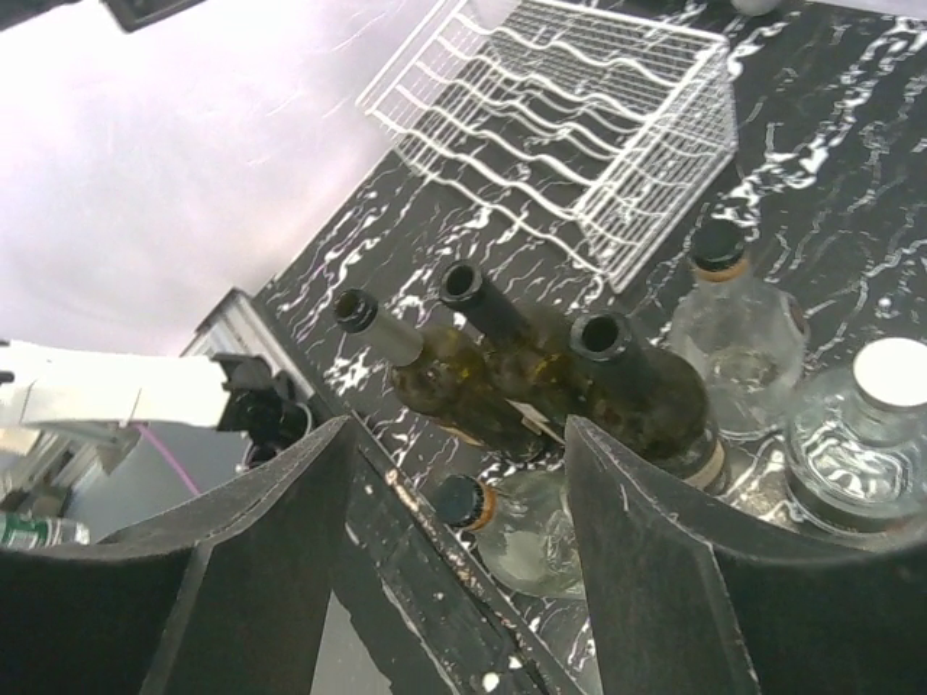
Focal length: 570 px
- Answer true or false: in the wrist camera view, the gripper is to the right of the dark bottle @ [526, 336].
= false
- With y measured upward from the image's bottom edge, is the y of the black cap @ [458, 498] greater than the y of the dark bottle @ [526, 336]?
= no
